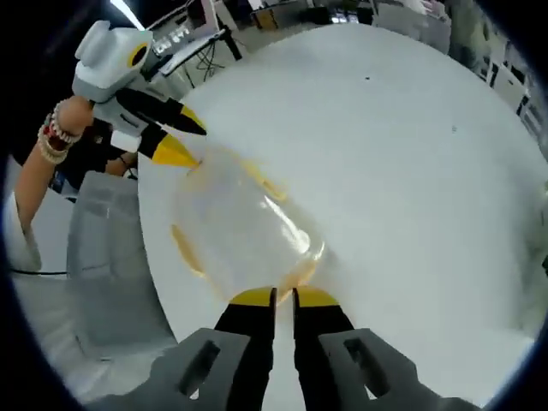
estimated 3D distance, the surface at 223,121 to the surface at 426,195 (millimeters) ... 398
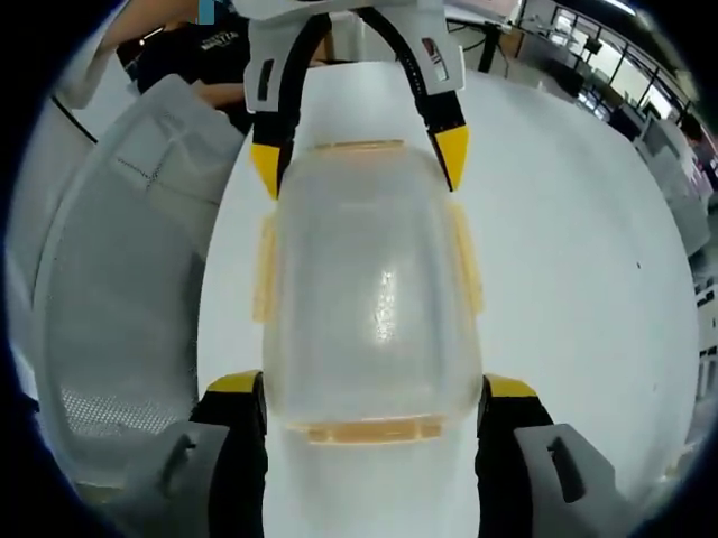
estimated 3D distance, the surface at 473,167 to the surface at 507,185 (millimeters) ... 45
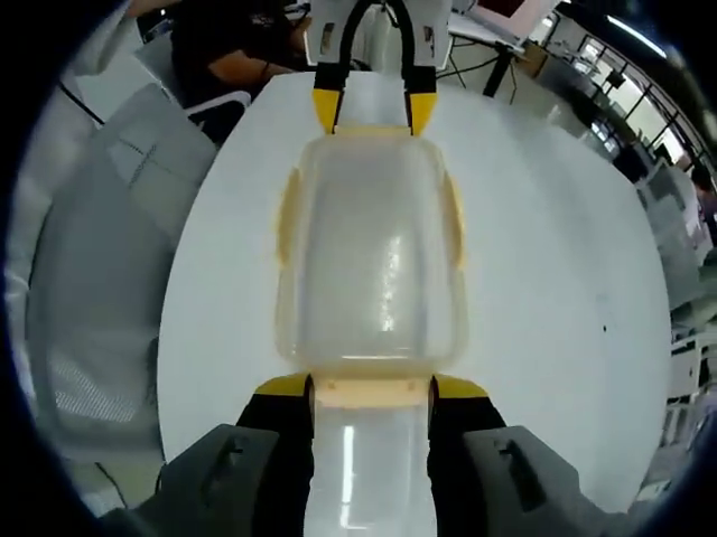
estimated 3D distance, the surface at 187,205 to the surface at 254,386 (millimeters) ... 243
